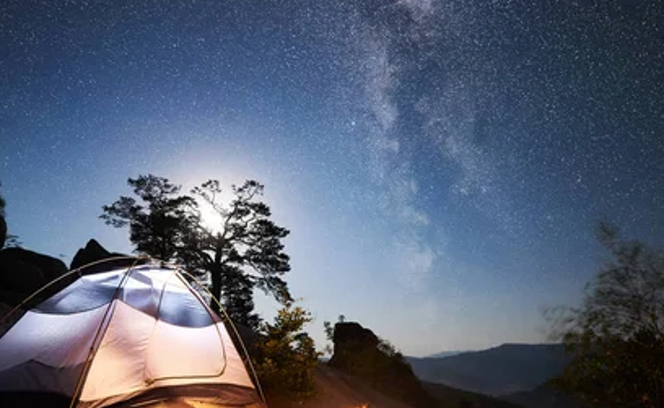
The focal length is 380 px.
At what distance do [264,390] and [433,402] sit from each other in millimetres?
28438

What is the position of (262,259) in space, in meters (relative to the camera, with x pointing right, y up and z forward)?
(-5.21, -3.83, 27.05)

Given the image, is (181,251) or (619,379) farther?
(181,251)

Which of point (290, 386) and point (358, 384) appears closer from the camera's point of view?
point (290, 386)

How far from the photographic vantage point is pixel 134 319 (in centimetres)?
637

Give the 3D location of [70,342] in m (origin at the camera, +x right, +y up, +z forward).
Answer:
(-4.24, -2.20, 5.73)

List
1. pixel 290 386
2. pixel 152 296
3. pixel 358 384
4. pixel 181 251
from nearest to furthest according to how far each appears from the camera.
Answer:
pixel 152 296, pixel 290 386, pixel 358 384, pixel 181 251

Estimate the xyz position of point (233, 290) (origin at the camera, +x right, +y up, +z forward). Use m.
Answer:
(-7.23, -5.99, 26.64)

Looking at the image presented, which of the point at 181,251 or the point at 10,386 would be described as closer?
the point at 10,386

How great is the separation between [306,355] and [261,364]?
126cm

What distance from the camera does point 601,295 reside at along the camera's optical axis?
16.7 m

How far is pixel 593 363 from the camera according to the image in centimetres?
1545

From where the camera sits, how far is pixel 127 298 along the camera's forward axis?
6.51 metres

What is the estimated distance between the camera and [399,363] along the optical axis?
3102 cm

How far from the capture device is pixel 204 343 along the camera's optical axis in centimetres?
716

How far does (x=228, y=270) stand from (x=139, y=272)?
20099mm

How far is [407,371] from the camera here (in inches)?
1247

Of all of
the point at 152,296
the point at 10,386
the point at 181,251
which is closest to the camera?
the point at 10,386

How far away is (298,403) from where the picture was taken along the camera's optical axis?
10.4m

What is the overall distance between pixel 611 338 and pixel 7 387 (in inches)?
723

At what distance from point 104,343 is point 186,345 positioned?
4.79 feet

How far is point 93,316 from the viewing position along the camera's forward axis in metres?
6.10

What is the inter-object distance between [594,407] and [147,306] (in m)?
16.4
